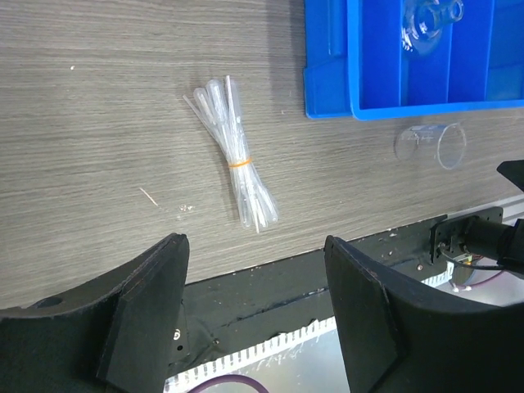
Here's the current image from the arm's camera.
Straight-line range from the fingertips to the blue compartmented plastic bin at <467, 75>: 44.7 cm.
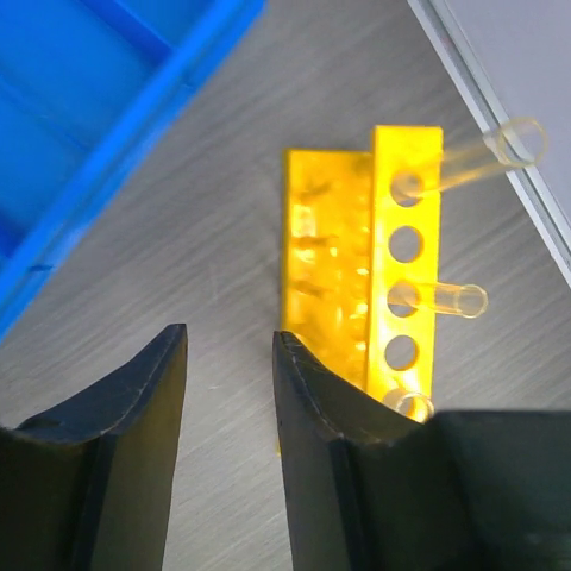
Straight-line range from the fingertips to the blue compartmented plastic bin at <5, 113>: 28.5 cm.
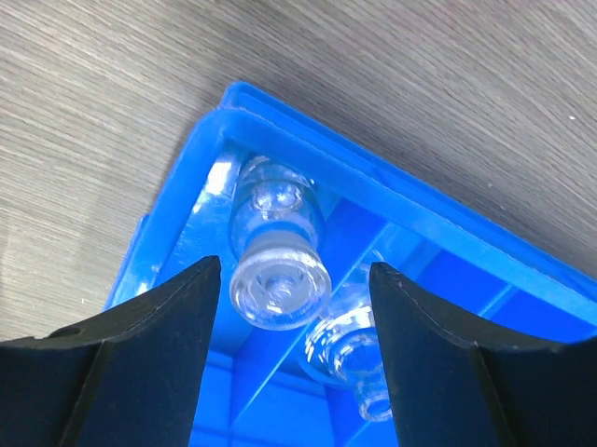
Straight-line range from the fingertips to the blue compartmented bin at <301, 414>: 17.0 cm.
